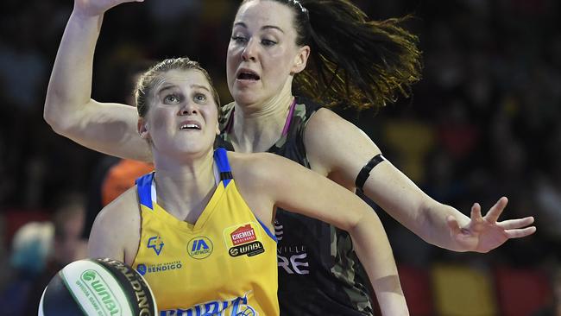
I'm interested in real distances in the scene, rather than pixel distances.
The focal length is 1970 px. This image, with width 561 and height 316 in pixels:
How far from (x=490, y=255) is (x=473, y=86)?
2822 mm

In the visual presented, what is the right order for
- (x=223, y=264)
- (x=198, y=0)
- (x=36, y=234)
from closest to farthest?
(x=223, y=264), (x=36, y=234), (x=198, y=0)

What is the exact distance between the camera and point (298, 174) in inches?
243

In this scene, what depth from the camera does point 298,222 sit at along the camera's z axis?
6.91 m

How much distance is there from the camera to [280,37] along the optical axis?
7.25m

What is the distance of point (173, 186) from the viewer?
612 cm

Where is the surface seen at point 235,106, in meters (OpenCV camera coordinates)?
(-0.17, -0.19, 7.41)

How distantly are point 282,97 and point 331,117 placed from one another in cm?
29

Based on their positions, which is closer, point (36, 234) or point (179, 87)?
point (179, 87)

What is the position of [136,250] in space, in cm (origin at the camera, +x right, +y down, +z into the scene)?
(-43, 28, 587)

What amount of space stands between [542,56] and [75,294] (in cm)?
1620

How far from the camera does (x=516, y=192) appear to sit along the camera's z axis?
666 inches

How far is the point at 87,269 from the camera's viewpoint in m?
5.41

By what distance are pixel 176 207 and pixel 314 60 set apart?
6.68 ft

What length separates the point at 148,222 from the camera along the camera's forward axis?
5930 millimetres

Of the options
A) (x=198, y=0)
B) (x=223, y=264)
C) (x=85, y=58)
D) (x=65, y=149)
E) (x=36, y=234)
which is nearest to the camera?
(x=223, y=264)

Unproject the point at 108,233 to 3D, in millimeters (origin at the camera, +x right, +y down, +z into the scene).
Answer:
(-514, 225, 5883)

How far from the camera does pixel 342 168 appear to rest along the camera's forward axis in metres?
6.94

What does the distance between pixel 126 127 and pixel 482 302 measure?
329 inches

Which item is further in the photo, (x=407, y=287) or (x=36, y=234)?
(x=407, y=287)

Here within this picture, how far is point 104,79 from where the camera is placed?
51.1 ft

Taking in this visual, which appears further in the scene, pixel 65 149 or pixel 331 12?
pixel 65 149

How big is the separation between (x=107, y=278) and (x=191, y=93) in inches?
36.8
